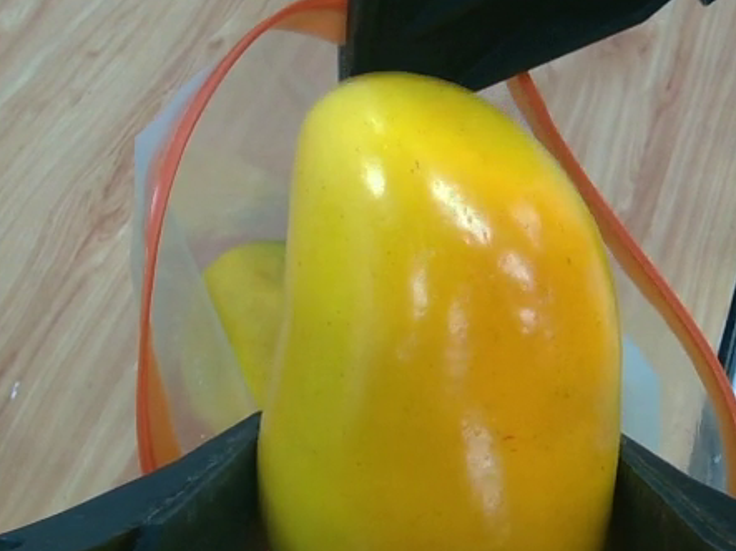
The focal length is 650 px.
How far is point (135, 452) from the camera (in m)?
0.34
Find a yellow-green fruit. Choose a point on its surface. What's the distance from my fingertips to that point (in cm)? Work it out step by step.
Where the fingertips would meet: pixel (433, 433), depth ≈ 14.9 cm
Yellow-green fruit: pixel (439, 450), depth ≈ 9.8 cm
Forward = object depth − fingertip depth = 9.8 − 14.9 = -5.1 cm
Right of the fingertips ≈ 0.1 cm
Down from the fingertips ≈ -0.4 cm
Distance = √(forward² + right² + down²) = √((-5.1)² + 0.1² + (-0.4)²) = 5.1 cm
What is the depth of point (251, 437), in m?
0.13
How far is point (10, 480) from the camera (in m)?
0.33
